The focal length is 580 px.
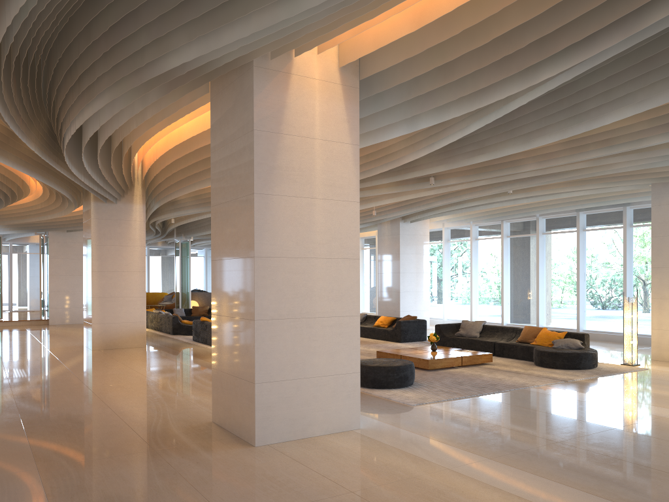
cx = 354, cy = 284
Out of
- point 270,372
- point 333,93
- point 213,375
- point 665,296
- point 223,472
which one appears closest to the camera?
point 223,472

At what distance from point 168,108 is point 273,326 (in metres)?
3.77

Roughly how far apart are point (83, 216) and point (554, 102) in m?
11.9

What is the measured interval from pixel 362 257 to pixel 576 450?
65.6 ft

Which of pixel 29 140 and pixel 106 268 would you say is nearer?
pixel 29 140

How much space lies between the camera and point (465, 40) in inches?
212

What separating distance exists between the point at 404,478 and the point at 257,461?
54.4 inches

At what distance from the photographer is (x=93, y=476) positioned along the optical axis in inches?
191

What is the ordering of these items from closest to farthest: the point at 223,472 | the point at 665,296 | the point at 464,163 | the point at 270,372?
the point at 223,472 < the point at 270,372 < the point at 464,163 < the point at 665,296

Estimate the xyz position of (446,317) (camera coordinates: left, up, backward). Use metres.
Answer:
(-3.28, -1.17, -20.66)

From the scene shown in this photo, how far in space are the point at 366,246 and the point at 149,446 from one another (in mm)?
19795

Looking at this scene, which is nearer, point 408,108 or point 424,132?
point 408,108

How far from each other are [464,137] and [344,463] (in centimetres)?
566

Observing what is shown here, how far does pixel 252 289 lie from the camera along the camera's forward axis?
5.74m

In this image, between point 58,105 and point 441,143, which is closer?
point 58,105

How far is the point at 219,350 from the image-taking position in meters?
6.55

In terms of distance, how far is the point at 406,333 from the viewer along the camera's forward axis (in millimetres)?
15043

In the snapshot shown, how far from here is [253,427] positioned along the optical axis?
5.74m

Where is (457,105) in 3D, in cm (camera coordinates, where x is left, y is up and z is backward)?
(-117, 203, -659)

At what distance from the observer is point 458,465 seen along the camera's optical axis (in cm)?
514

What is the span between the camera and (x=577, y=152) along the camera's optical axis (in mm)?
8900

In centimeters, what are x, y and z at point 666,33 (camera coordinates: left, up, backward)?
(-296, 238, -549)

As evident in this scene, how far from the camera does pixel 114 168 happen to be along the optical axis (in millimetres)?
11373
